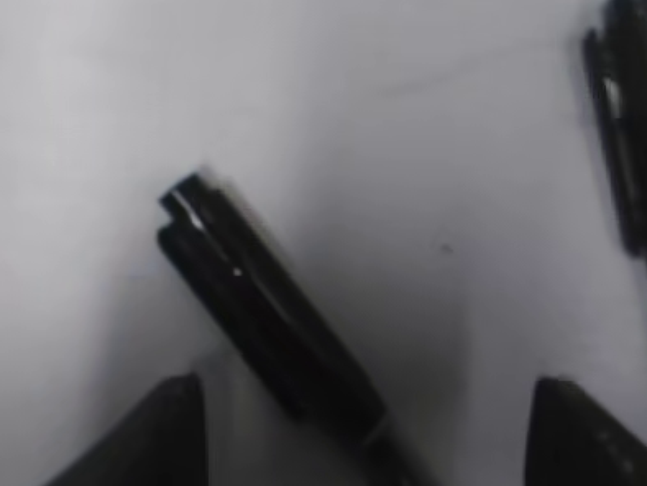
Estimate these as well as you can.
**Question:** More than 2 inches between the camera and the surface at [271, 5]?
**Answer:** Yep

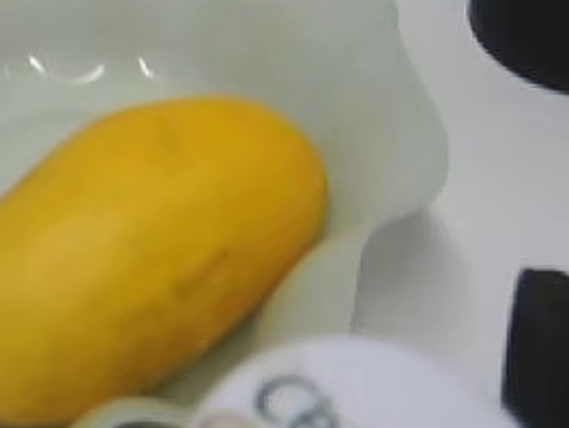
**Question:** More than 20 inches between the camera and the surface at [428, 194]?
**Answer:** Nope

